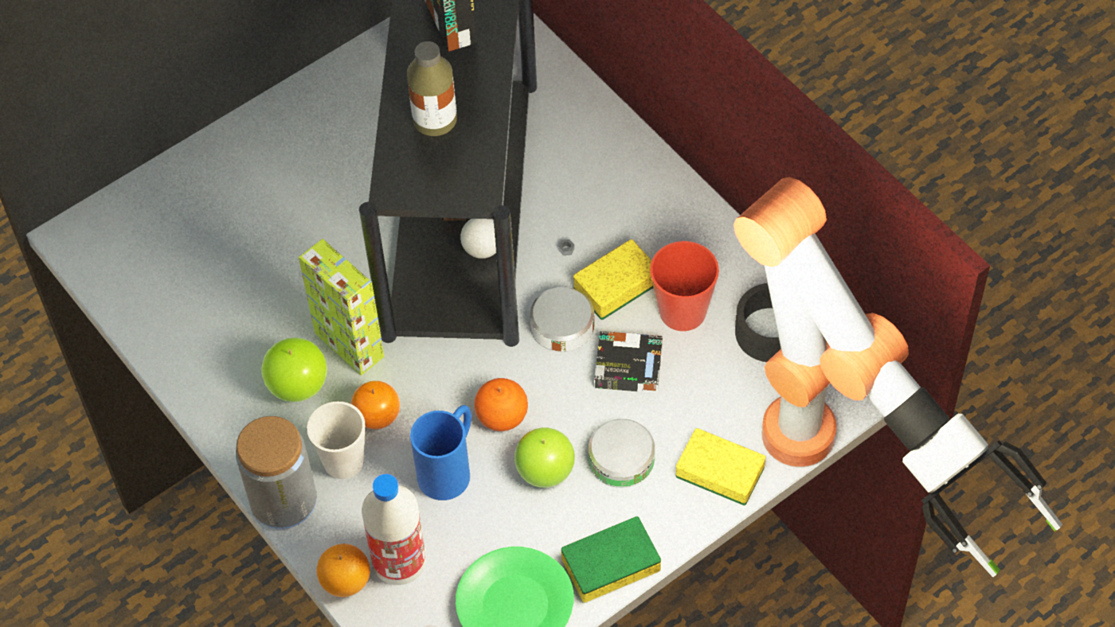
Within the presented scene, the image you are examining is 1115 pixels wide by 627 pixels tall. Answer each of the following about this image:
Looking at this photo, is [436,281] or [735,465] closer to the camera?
[735,465]

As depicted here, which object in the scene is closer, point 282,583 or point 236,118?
point 236,118

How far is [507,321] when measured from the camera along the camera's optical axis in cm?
293.4

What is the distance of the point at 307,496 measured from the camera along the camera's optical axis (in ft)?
9.243

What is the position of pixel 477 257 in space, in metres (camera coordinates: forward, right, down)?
(3.026, -0.108, -0.075)

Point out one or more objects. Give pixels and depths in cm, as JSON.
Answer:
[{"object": "mug", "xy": [442, 453], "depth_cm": 289.4}]

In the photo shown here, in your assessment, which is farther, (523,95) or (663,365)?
(523,95)

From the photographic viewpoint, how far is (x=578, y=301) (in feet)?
9.783

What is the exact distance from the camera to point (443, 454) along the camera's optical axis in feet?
9.504

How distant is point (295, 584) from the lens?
12.186 feet

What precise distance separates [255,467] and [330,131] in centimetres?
64.3

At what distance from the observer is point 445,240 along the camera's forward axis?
3.065 m

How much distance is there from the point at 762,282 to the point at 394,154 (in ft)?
1.823

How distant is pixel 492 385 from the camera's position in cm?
288.4

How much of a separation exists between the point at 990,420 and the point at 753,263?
963 millimetres

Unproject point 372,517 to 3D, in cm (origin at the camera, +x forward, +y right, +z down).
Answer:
(268.2, -22.1, 24.3)

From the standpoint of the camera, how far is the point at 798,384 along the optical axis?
2.716m

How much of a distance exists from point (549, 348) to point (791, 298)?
0.454m
